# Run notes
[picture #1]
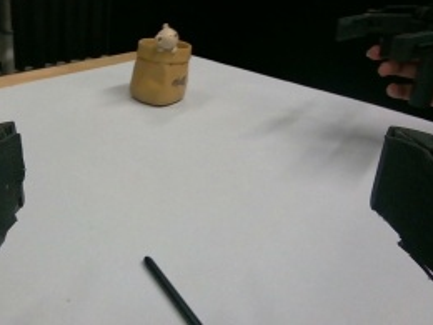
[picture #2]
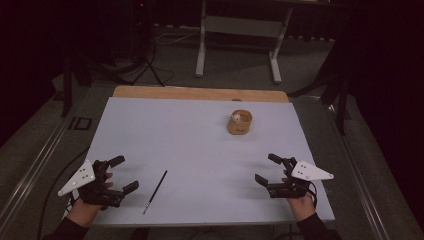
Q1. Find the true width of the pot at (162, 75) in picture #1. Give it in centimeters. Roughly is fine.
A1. 7 cm

